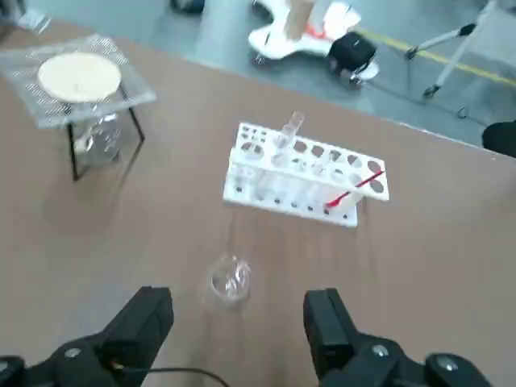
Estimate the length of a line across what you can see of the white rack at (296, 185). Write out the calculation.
Real size ≈ 22.1 cm
Opposite edges: (229, 160), (388, 197)
Size in pixels = √((388 - 229)² + (197 - 160)²) = 163 px
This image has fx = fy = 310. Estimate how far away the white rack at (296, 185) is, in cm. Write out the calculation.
Depth = focal length × real size / size in pixels = 310 × 22.1 / 163 = 42.0 cm
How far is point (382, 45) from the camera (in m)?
2.451
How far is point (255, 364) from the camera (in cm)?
36.4
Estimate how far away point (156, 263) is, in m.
0.393
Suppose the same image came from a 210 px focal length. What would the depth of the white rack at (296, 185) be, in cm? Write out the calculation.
Depth = focal length × real size / size in pixels = 210 × 22.1 / 163 = 28.5 cm
